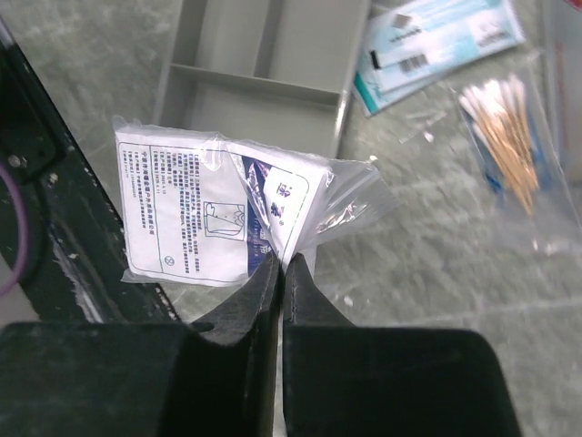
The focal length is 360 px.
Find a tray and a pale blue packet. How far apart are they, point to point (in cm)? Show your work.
Tray: pixel (259, 70), depth ≈ 28.5 cm
Pale blue packet: pixel (441, 35), depth ≈ 26.3 cm
Difference in the image plane ≈ 13.8 cm
Depth difference = 28.5 - 26.3 = 2.2 cm
Straight-line distance = sqrt(difference in the image plane^2 + depth difference^2) = sqrt(13.8^2 + 2.2^2) = 14.0 cm
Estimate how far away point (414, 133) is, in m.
0.28
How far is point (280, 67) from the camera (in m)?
0.29
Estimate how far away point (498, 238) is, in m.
0.27
